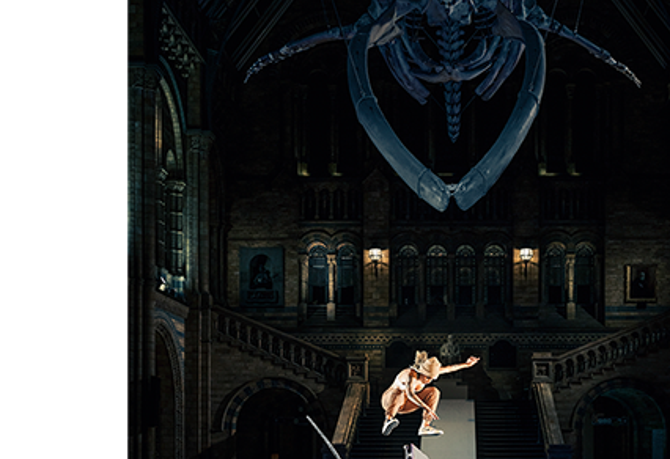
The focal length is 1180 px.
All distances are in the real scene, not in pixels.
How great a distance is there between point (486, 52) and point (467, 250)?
576cm

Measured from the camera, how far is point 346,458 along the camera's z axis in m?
17.2

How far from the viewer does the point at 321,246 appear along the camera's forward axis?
18.5m

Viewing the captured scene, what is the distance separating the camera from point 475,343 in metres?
16.4

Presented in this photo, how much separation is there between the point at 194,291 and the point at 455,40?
6859mm

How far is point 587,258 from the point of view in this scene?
18313mm

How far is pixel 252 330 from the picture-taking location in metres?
18.0

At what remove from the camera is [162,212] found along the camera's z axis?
2082 centimetres

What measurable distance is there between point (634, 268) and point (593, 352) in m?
1.69

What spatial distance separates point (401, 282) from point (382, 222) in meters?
1.37

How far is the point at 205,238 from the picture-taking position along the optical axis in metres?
19.0

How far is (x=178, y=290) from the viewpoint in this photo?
2011 centimetres

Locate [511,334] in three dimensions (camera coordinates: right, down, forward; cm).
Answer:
(263, 156, 1743)

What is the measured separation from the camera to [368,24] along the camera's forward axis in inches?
528

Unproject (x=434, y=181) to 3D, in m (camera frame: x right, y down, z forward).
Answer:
(1.09, -0.52, 12.82)

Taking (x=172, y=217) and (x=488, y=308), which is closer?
(x=488, y=308)

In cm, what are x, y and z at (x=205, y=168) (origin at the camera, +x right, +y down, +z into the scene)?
(-209, -98, 1934)

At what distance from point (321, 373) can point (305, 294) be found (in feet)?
4.13

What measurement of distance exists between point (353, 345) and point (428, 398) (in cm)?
529

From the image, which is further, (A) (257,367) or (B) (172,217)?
(B) (172,217)
